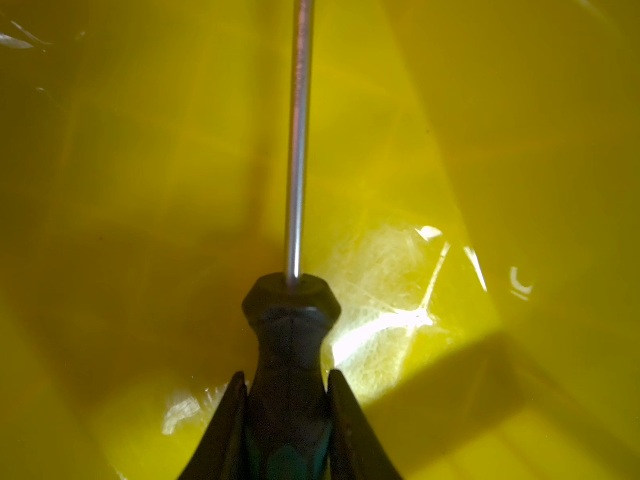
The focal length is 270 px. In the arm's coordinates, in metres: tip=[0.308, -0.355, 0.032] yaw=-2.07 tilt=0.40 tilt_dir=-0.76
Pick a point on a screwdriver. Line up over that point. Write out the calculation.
Screwdriver: at (275, 433)
Where the gripper would land: (291, 386)
Offset right in the image ≈ -0.007 m
Offset up in the image ≈ 0.004 m
Image right, in the arm's axes = (cos(yaw), sin(yaw)) = (cos(-2.07), sin(-2.07)) = (-0.479, -0.878)
Image up, in the arm's axes = (-sin(yaw), cos(yaw)) = (0.878, -0.479)
Move = offset right * image right + offset up * image up = -0.007 * (-0.479, -0.878) + 0.004 * (0.878, -0.479) = (0.007, 0.004) m
New position = tip + move = (0.308, -0.355) + (0.007, 0.004) = (0.315, -0.351) m
Distance to move = sqrt(0.007^2 + 0.004^2) = 0.008 m
Already lined up (within 0.02 m)? 0.008 < 0.02, so yes
